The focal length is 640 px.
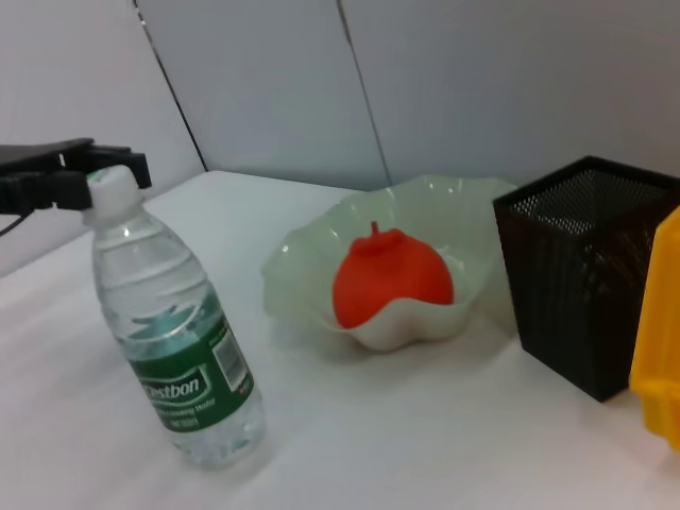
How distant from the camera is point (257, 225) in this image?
2.500ft

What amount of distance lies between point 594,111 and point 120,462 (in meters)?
0.45

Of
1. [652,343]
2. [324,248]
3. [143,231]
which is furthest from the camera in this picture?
[324,248]

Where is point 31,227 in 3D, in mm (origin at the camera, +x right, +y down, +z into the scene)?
(-426, -39, 877)

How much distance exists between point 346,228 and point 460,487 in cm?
28.2

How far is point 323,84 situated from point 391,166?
12.2cm

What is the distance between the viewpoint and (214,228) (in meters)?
0.79

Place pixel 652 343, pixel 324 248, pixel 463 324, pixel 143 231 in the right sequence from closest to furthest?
pixel 652 343, pixel 143 231, pixel 463 324, pixel 324 248

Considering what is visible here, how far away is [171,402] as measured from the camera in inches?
14.75

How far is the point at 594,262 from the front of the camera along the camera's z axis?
32.4 centimetres

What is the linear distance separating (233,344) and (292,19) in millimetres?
452

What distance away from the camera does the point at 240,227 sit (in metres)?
0.77

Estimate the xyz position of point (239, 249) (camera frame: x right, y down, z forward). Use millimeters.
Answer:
(-119, -8, 713)

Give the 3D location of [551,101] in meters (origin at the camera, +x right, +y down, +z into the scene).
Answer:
(0.172, -0.130, 0.545)

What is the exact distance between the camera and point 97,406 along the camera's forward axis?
20.35 inches

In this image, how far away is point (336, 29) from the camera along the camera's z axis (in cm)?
67.9

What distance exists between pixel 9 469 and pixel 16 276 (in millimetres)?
427

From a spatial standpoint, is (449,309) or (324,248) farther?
(324,248)

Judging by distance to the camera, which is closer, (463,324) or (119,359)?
(463,324)

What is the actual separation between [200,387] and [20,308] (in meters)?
0.47

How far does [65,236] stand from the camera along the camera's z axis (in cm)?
90.8

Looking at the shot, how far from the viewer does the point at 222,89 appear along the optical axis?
894mm

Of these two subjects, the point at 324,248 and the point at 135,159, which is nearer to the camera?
the point at 135,159
